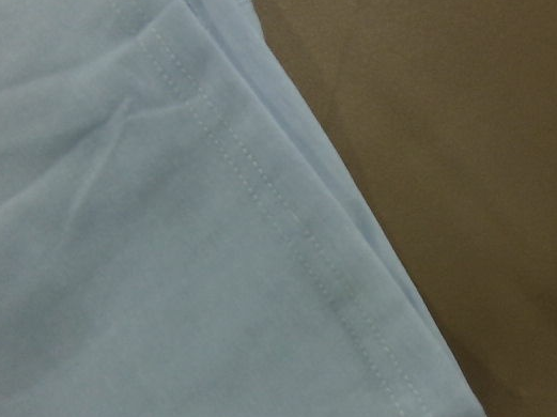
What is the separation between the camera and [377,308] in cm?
14.8

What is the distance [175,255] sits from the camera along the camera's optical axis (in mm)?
156

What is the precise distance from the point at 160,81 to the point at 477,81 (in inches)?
3.96

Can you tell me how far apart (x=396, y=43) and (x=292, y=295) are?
3.41 inches

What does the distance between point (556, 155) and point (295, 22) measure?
0.303 feet

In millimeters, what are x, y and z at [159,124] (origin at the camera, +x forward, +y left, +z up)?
(160, 38, 27)

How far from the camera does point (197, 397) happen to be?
0.499 ft

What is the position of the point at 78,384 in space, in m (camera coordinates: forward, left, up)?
(0.156, 0.062, -0.054)

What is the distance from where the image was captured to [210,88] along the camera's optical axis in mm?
159

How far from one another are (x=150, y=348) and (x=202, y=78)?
0.086 metres

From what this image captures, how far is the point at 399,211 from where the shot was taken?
153mm

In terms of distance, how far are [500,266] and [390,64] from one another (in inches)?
2.83

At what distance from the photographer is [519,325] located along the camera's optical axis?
0.146 meters

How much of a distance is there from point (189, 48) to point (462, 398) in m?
0.136

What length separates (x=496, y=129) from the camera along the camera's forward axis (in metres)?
0.151

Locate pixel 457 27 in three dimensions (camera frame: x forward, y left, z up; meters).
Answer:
(0.155, -0.057, 0.058)

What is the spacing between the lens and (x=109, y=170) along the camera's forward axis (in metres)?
0.159

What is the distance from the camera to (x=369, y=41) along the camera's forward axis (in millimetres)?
157
